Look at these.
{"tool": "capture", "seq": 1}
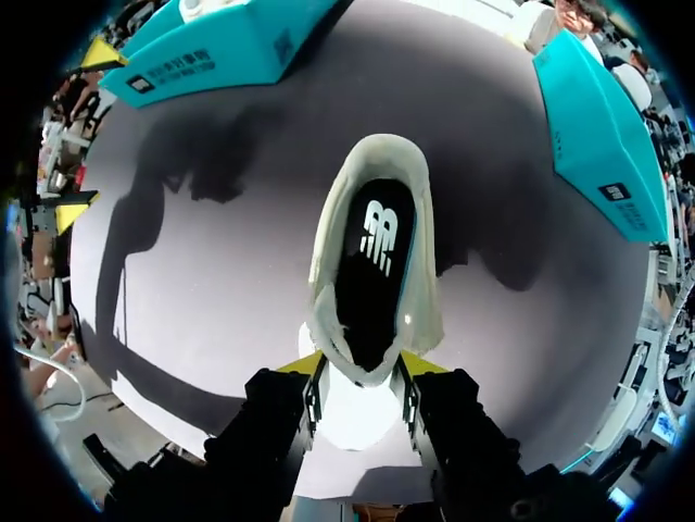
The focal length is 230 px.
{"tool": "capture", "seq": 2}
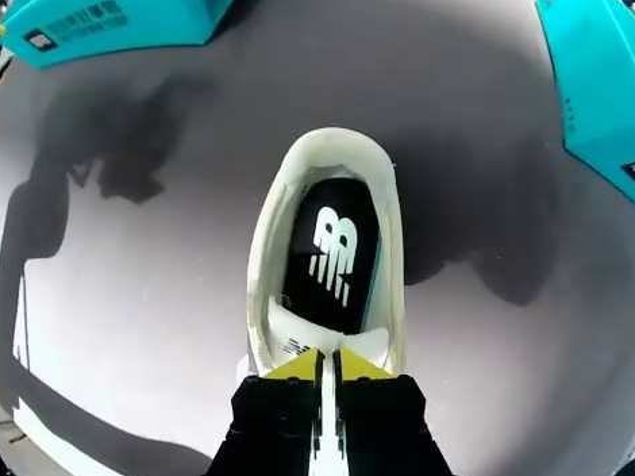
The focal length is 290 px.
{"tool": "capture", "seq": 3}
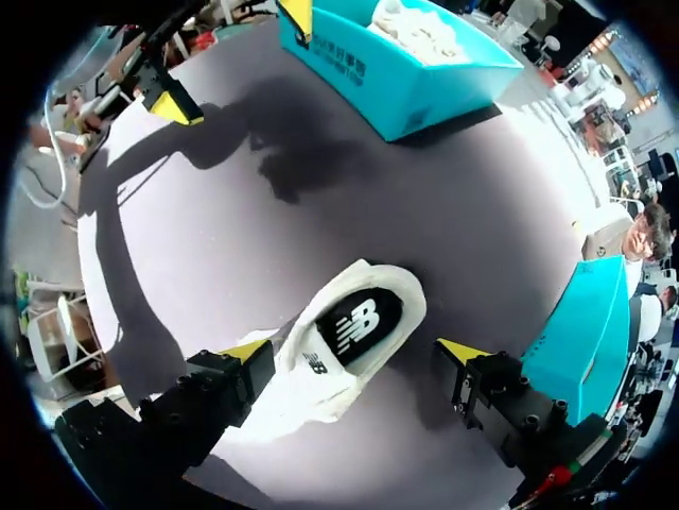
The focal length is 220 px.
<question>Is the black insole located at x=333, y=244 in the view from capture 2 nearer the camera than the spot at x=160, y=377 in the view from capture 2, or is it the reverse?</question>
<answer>black insole located at x=333, y=244 in the view from capture 2</answer>
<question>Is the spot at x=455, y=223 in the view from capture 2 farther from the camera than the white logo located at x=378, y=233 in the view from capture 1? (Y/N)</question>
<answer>Y</answer>
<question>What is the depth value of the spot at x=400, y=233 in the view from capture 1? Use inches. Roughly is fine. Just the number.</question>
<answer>7</answer>
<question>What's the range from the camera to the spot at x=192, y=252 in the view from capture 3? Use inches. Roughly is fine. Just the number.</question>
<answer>9</answer>
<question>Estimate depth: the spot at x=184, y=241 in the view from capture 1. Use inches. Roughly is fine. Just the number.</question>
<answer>9</answer>
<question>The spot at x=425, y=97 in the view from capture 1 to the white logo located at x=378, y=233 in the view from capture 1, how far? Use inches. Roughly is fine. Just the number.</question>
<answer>8</answer>
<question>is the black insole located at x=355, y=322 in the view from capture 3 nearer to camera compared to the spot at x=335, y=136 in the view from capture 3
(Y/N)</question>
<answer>Y</answer>
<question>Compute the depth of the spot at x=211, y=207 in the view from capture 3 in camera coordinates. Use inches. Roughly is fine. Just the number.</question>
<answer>10</answer>
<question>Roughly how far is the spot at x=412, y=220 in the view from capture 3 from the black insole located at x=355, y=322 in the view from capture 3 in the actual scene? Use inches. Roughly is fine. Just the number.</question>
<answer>6</answer>
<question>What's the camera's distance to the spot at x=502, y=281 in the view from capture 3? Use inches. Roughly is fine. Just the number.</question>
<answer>11</answer>
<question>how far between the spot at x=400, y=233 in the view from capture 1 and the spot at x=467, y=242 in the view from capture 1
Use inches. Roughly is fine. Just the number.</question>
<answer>4</answer>
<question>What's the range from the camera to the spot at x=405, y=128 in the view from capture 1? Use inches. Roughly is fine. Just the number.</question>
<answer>9</answer>
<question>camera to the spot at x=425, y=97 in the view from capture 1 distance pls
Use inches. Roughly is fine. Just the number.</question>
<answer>9</answer>
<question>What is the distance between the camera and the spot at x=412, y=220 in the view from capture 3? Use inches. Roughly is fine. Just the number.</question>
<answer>11</answer>
